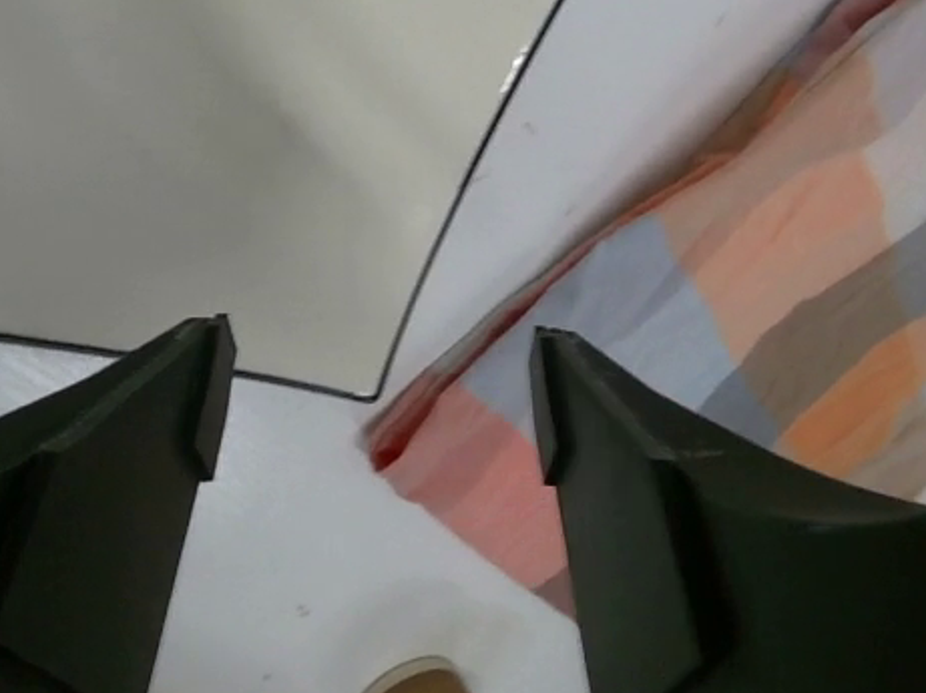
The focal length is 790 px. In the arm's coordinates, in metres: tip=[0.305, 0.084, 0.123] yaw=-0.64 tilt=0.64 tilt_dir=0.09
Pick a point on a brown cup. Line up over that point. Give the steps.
Brown cup: pixel (422, 691)
Going straight down, the gripper lands at: (206, 157)
Offset right in the image: about 0.075 m
Offset up in the image: about -0.298 m
Image right, in the arm's axes = (cos(yaw), sin(yaw)) = (cos(-0.64), sin(-0.64)) = (0.802, -0.597)
Image up, in the arm's axes = (-sin(yaw), cos(yaw)) = (0.597, 0.802)
Move = offset right * image right + offset up * image up = 0.075 * (0.802, -0.597) + (-0.298) * (0.597, 0.802) = (-0.118, -0.284) m
Goal = tip + move = (0.305, 0.084) + (-0.118, -0.284) = (0.187, -0.200) m
Length of the move = sqrt((-0.118)^2 + (-0.284)^2) = 0.308 m
Already lined up (within 0.02 m)? 0.308 >= 0.02, so no
